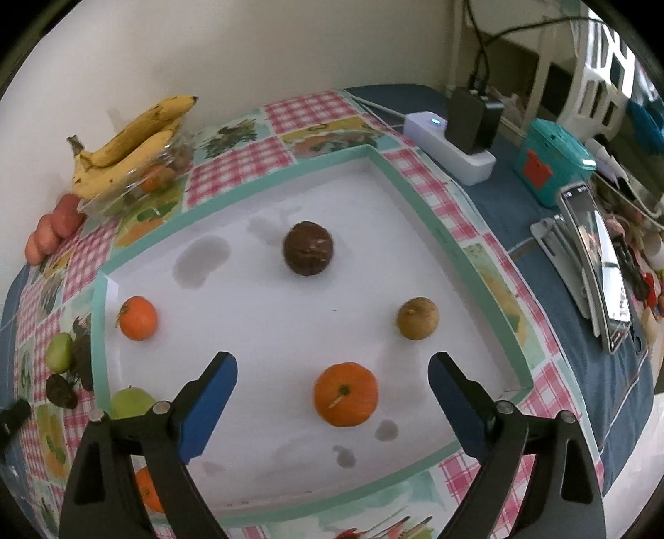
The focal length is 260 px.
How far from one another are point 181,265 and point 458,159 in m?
0.285

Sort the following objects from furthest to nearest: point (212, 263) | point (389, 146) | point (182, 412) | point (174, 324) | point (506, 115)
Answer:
point (506, 115) > point (389, 146) > point (212, 263) > point (174, 324) > point (182, 412)

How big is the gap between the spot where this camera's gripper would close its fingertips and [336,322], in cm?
3.9

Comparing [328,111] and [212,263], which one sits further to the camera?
[328,111]

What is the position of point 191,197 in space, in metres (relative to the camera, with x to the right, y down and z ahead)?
(-0.152, -0.095, 0.238)

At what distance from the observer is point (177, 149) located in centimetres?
23.2

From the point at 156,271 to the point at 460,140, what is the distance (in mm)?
322

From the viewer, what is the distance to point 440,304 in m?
0.165

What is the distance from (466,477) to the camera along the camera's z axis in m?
0.112

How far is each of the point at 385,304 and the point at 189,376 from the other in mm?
149

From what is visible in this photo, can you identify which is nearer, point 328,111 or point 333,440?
point 333,440

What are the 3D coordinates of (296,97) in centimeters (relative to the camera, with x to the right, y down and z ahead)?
(-5.9, -31.9, 34.4)

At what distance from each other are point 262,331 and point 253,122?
0.326 m

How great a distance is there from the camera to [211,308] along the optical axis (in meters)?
0.177

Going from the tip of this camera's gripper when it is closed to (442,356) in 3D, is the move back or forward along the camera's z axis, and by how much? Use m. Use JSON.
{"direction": "back", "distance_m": 0.031}

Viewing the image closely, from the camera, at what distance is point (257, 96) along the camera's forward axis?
329mm

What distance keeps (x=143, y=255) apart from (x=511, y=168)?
424mm

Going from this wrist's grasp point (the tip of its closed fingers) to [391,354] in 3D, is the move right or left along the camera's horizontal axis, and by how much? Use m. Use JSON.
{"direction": "right", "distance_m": 0.038}

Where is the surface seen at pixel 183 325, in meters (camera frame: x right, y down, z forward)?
(-0.114, 0.032, 0.172)

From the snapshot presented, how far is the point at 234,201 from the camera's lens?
0.653ft

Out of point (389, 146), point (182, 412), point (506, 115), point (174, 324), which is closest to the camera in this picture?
point (182, 412)

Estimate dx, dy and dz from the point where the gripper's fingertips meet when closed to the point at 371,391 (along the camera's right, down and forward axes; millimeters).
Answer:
(20, 18, -7)

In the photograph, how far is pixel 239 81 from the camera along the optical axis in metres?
0.295

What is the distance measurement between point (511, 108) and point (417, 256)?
418 mm

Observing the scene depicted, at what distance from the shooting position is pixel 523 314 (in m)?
0.158

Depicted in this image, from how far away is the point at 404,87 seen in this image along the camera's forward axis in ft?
1.186
